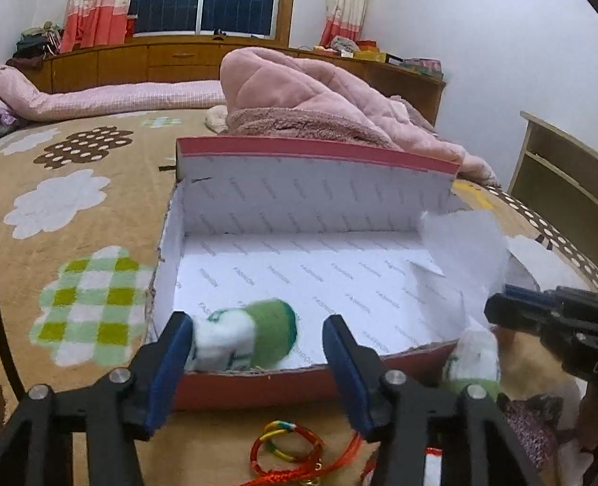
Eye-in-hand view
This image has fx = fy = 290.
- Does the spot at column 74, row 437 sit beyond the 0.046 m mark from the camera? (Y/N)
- Y.
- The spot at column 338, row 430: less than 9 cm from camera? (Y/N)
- N.
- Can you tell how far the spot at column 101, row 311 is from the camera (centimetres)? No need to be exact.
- Maybe 16 cm.
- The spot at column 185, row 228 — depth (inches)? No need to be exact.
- The camera is 10 in from the spot at column 185, row 228.
